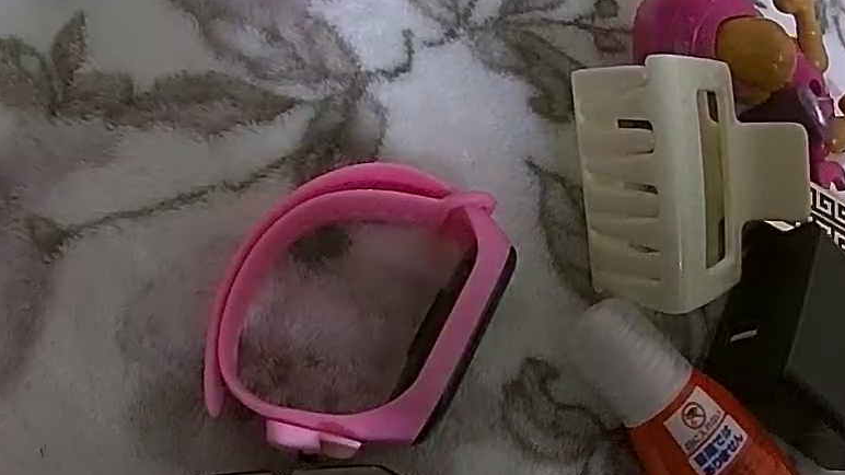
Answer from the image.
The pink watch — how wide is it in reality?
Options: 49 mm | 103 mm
49 mm
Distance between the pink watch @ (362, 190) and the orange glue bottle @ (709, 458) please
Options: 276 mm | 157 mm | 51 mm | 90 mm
90 mm
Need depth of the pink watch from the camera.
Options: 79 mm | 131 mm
131 mm
